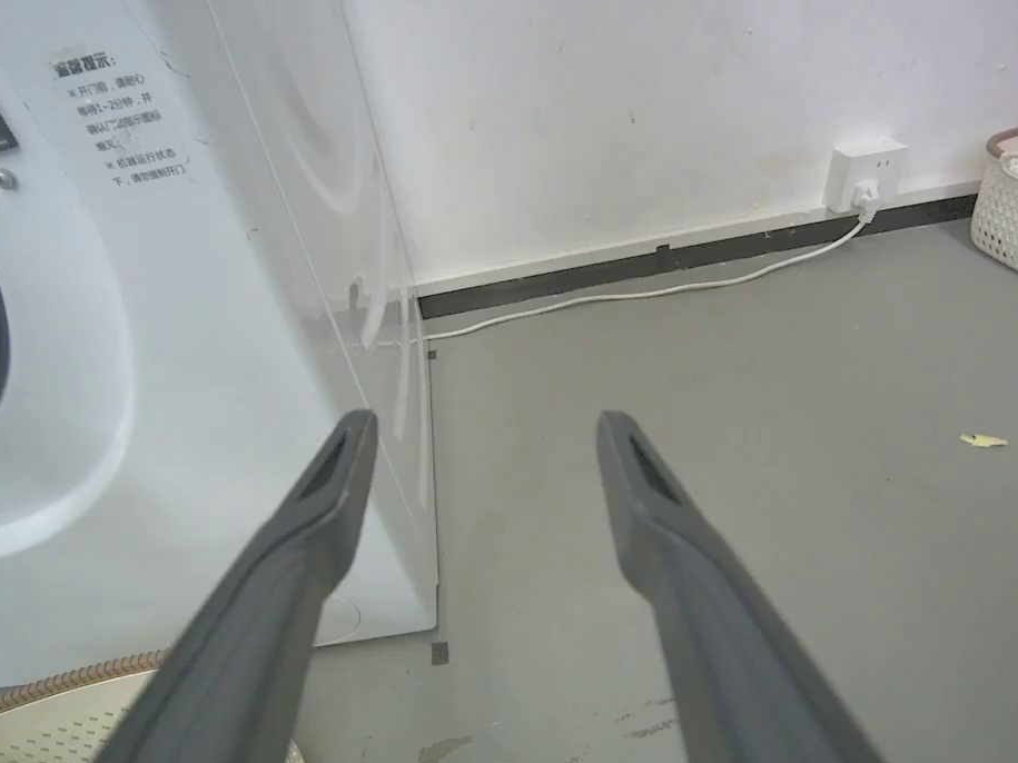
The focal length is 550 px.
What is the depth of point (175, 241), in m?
0.231
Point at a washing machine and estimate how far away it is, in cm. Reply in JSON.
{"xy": [112, 154], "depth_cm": 20.6}
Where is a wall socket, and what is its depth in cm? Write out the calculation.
Pixel: (869, 159)
Endpoints: (830, 167), (897, 184)
Size in the image = sqrt((897 - 830)**2 + (184 - 167)**2) = 69 px
True size ~ 10.3 cm
Distance = focal length * true size / size in the image = 550 * 10.3 / 69 = 82.1 cm
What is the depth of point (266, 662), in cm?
6.2
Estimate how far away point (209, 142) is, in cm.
20.9
